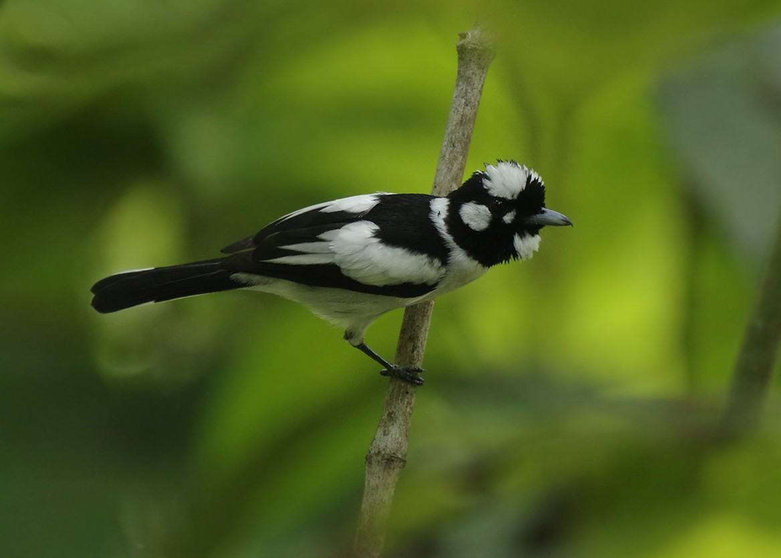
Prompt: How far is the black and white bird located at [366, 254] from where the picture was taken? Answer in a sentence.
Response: Relative to the camera, the black and white bird located at [366, 254] sits at a depth of 15.5 inches.

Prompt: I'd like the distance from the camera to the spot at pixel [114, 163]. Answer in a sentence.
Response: The distance between the lens and the spot at pixel [114, 163] is 14.8 inches.

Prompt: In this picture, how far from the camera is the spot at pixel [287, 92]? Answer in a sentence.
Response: In this image, the depth of the spot at pixel [287, 92] is roughly 14.2 inches.

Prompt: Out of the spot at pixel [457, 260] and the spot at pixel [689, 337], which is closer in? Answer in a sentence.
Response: Comparing how far the spot at pixel [457, 260] and the spot at pixel [689, 337] are from the camera, the nearer is the spot at pixel [689, 337].

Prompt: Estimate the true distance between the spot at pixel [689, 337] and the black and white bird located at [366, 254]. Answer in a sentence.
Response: The real-world distance between the spot at pixel [689, 337] and the black and white bird located at [366, 254] is approximately 5.8 inches.

